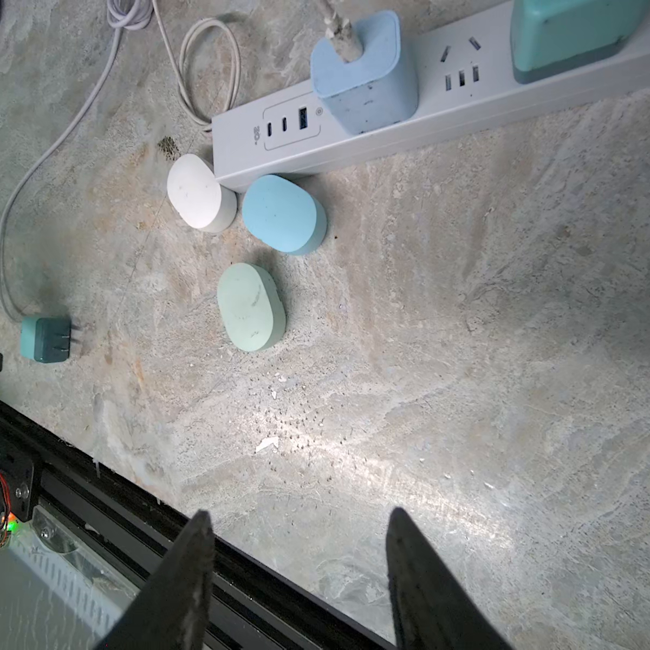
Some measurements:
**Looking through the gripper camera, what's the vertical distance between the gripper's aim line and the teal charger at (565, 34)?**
Up 11.8 cm.

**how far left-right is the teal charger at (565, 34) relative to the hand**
Right 10.6 cm.

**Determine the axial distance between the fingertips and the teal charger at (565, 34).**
11.4 cm.

